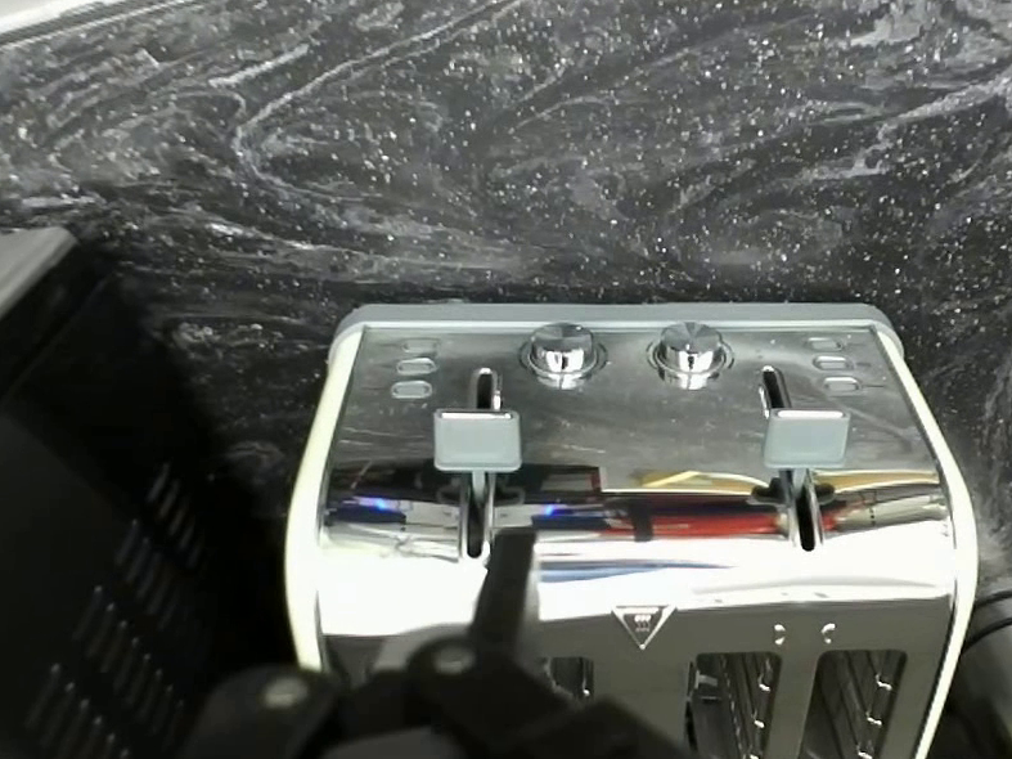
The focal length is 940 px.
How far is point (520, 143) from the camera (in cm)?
40.8
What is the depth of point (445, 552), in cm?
33.7
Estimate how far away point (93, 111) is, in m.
0.39
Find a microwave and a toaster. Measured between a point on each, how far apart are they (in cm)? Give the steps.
Microwave: pixel (27, 533), depth ≈ 34.6 cm
Toaster: pixel (638, 578), depth ≈ 33.3 cm
Difference across the image ≈ 22.4 cm
Depth difference = 34.6 - 33.3 = 1.3 cm
Distance = √(difference across the image² + depth difference²) = √(22.4² + 1.3²) = 22.4 cm
